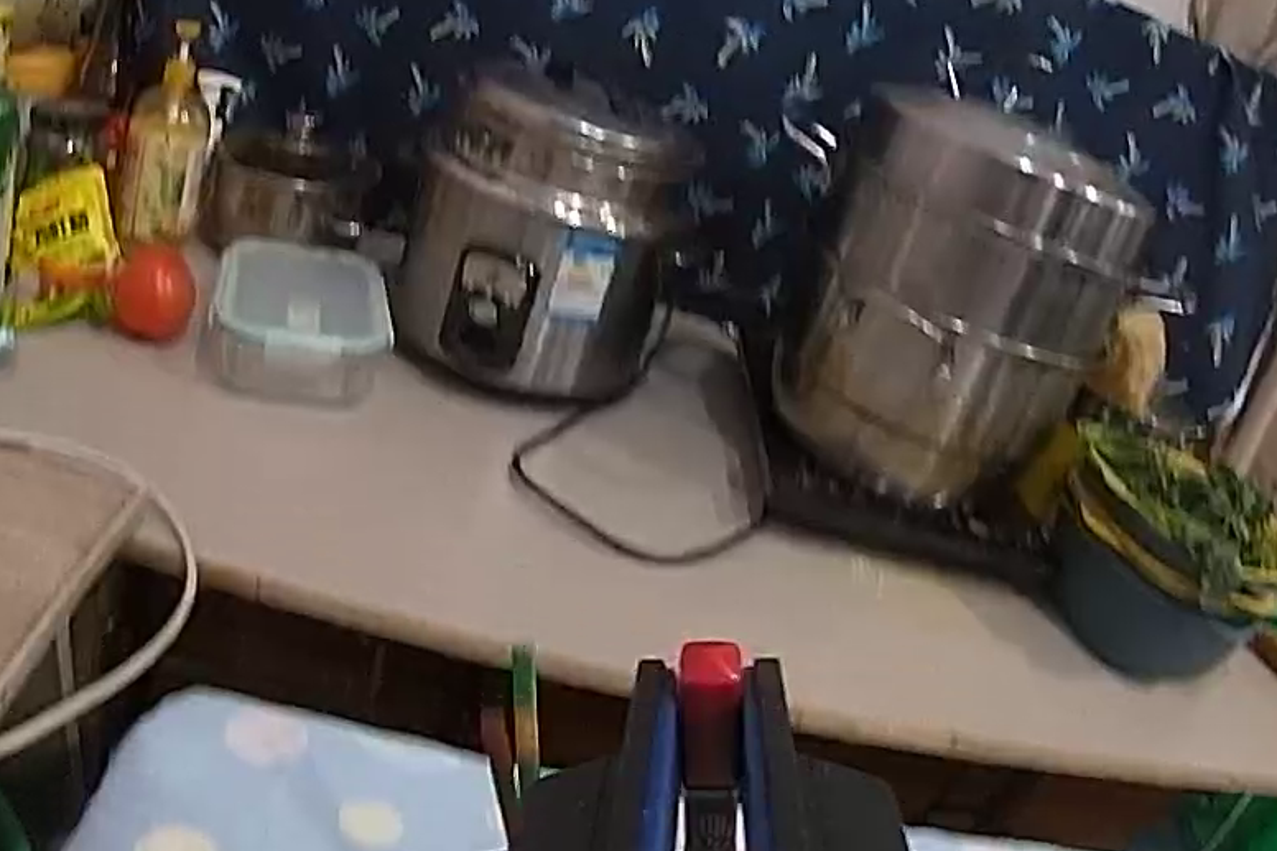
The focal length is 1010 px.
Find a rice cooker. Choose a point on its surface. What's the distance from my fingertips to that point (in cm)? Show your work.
Where the fingertips would meet: at (707, 687), depth ≈ 13.1 cm
Rice cooker: at (529, 254), depth ≈ 80.1 cm
Ahead = object depth - fingertip depth = 80.1 - 13.1 = 67.0 cm
Right of the fingertips ≈ -14.5 cm
Down from the fingertips ≈ -17.2 cm
Straight-line distance = √(ahead² + right² + down²) = √(67.0² + (-14.5)² + (-17.2)²) = 70.7 cm
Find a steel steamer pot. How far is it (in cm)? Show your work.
Location: (956, 311)
Opposite edges: (889, 494), (1028, 121)
Span in pixels = √((1028 - 889)² + (494 - 121)²) = 398 px
True span ≈ 32.9 cm
Depth = focal length × true span / span in pixels = 1010 × 32.9 / 398 = 83.5 cm
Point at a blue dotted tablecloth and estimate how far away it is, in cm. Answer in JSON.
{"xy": [315, 822], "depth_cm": 47.6}
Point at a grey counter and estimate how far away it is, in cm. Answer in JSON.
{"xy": [446, 476], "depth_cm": 74.3}
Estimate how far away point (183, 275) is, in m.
0.754
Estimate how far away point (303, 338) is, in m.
0.725
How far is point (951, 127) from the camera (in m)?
0.747
